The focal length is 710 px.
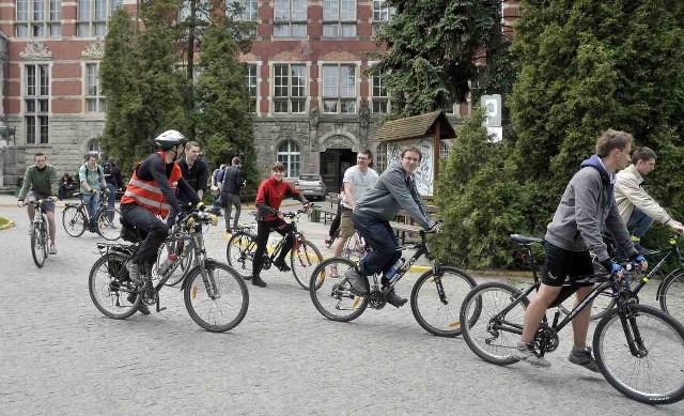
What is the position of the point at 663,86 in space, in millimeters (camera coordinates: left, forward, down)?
(-5211, 11469, -1977)

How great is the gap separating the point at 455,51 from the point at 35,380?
52.3ft

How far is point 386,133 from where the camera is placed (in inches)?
615

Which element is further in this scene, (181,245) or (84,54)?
(84,54)

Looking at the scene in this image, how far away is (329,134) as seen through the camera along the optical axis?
39.8 meters

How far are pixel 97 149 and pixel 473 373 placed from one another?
38758 mm

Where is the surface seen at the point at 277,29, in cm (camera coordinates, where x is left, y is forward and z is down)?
(366, 3997, -1009)

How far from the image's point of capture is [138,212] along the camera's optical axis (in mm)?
7102

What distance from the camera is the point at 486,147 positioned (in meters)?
11.2

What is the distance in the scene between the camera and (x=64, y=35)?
41.0 m

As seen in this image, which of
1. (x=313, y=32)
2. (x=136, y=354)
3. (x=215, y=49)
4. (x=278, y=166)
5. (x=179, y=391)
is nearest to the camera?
(x=179, y=391)

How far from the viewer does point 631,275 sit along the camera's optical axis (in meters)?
5.07

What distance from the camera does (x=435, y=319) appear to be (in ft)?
22.4

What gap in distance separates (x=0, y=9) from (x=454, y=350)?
4263cm

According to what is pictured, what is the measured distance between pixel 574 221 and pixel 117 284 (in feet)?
15.2

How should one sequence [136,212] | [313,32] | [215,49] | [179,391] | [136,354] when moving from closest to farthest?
1. [179,391]
2. [136,354]
3. [136,212]
4. [215,49]
5. [313,32]

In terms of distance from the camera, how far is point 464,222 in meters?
10.9

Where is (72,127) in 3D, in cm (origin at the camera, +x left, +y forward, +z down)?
(1569, 4109, -466)

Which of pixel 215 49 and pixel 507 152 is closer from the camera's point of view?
pixel 507 152

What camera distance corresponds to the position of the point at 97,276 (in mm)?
7488

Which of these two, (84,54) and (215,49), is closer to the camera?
(215,49)

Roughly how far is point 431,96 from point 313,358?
562 inches

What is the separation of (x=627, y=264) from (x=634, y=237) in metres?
2.46
